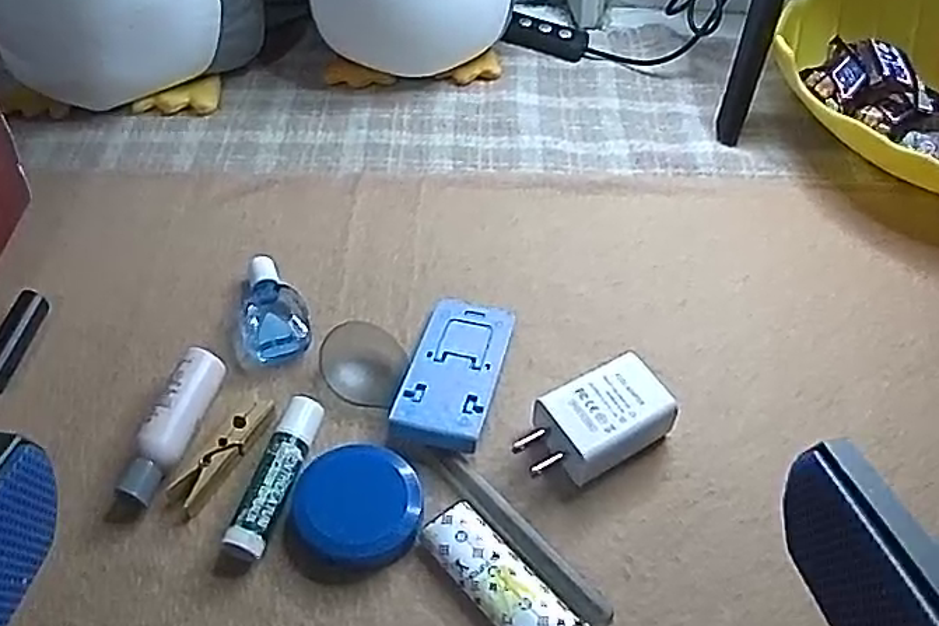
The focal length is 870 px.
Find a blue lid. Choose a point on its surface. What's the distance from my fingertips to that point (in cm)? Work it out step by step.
Where the fingertips would meet: pixel (422, 434), depth: about 12.9 cm
Blue lid: pixel (354, 506), depth: about 31.2 cm
Forward = object depth - fingertip depth = 31.2 - 12.9 = 18.3 cm
Right of the fingertips: about -2.4 cm
Down from the fingertips: about 8.0 cm
Straight-line distance = sqrt(forward^2 + right^2 + down^2) = sqrt(18.3^2 + (-2.4)^2 + 8.0^2) = 20.1 cm
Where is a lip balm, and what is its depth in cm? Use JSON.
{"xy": [184, 405], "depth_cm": 34.1}
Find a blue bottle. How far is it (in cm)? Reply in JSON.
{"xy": [276, 322], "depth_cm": 38.0}
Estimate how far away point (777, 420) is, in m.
0.343
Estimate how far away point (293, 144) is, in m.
0.488
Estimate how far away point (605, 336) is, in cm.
38.1
